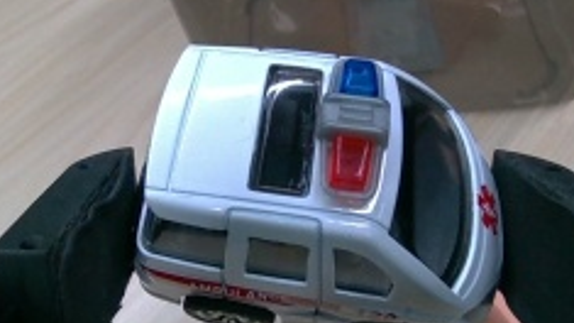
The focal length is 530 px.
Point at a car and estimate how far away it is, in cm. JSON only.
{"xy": [321, 216], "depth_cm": 8.0}
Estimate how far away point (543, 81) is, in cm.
25.3
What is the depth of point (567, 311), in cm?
7.7
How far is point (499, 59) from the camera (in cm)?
23.8
